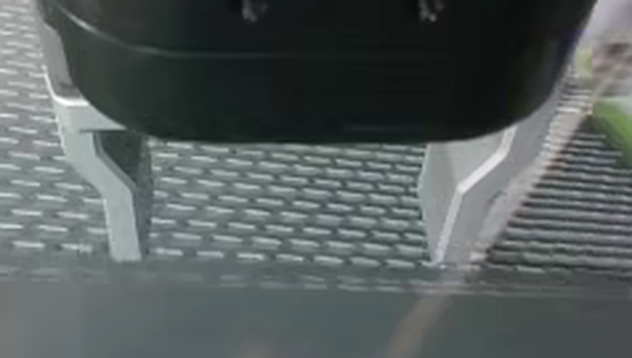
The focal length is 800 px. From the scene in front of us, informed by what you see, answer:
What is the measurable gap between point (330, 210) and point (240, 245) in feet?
0.212

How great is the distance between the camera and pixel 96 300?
12.13 inches

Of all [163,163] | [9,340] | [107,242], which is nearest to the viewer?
[9,340]

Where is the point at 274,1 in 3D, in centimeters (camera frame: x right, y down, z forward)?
(-0.4, -1.7, 7.9)

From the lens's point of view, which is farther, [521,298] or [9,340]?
[521,298]

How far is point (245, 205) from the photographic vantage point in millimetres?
392

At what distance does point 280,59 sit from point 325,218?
32.5 cm

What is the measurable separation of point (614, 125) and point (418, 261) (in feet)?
0.949

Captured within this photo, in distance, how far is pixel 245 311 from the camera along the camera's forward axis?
1.097 ft

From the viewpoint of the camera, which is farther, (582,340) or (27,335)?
(582,340)

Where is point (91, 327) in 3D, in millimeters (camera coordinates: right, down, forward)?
(-85, 56, 297)

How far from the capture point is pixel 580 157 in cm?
56.6

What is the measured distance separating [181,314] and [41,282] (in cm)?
5.7

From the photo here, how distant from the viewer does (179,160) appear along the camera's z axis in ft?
1.317

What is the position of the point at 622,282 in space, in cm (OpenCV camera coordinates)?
(16.6, 5.7, 46.1)

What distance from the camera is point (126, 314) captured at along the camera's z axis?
30.9 cm

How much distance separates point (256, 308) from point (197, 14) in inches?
10.58

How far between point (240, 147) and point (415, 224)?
10.1 cm

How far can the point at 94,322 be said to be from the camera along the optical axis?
0.983ft

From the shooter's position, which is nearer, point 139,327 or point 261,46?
point 261,46

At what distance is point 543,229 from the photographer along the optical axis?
473 mm

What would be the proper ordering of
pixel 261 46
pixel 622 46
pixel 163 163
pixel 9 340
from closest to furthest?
pixel 261 46 → pixel 9 340 → pixel 622 46 → pixel 163 163

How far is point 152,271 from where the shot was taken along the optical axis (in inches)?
13.12
